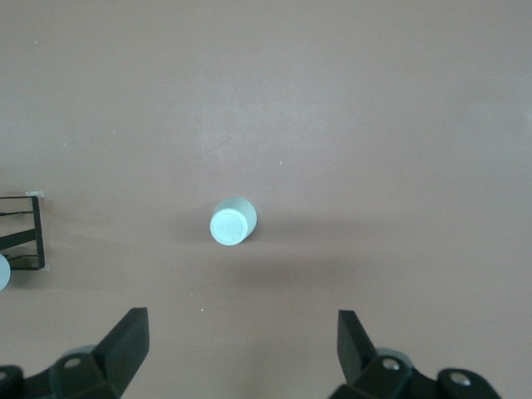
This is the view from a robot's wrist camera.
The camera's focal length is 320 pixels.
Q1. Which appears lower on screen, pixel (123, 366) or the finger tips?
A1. Pixel (123, 366)

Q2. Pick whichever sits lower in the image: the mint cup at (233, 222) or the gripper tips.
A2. The gripper tips

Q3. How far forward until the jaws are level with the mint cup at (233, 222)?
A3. About 0.311 metres

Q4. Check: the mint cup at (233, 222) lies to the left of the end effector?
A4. Yes

